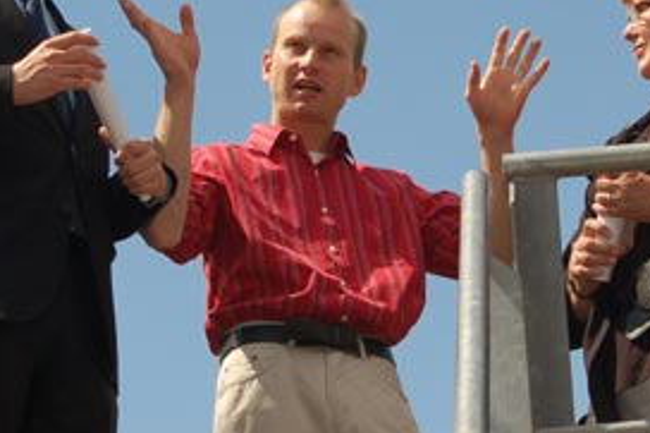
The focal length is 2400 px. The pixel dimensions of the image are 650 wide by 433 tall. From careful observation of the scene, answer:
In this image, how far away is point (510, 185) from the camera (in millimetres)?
4961

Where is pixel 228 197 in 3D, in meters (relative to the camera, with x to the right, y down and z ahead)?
(-0.22, -0.04, 5.49)

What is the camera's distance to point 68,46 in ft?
15.9

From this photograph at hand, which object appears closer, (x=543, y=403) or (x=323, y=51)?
(x=543, y=403)

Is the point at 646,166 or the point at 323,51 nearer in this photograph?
the point at 646,166

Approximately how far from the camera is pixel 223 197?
5.49 m

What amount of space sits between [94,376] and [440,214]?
127 cm

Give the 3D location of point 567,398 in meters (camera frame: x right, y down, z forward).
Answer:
(0.48, 0.36, 4.79)

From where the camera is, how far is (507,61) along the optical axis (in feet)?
18.2

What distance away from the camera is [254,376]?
5218mm

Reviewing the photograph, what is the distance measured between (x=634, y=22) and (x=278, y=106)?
0.87 meters

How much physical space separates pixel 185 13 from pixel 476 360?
54.4 inches

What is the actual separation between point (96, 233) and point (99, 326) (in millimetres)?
223

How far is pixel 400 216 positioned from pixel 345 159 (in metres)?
0.20

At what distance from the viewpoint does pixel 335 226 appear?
18.1 ft

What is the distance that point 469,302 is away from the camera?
441 cm

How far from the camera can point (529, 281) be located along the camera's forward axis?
4858mm

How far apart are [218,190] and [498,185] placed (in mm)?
647

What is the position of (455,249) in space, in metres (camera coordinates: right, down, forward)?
(0.31, 0.08, 5.72)

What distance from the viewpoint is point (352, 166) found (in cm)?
570

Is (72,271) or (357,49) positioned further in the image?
(357,49)
